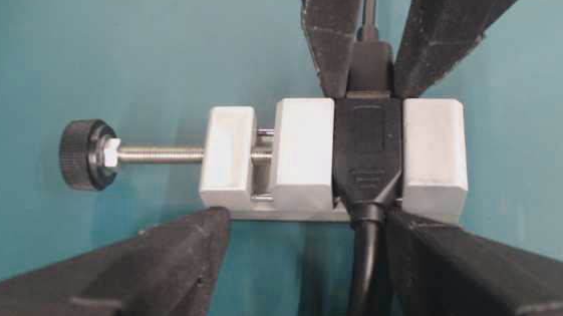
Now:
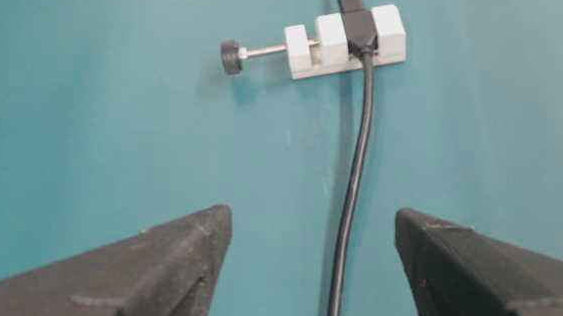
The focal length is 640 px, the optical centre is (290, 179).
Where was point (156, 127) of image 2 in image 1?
out of view
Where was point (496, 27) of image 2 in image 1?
out of view
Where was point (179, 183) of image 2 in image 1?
out of view
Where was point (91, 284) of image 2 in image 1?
on the gripper
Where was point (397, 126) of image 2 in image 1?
out of view
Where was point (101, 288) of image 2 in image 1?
on the gripper
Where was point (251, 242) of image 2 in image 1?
out of view
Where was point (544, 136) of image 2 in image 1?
out of view
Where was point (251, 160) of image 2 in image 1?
out of view
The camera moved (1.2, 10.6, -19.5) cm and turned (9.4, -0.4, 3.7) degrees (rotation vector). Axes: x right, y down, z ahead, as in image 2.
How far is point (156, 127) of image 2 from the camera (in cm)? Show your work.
Same point in image 1: out of view, so can't triangulate
Depth by eye: about 34.1 cm
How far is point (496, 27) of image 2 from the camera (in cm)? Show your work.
Same point in image 1: out of view, so can't triangulate
Depth by eye: about 34.5 cm
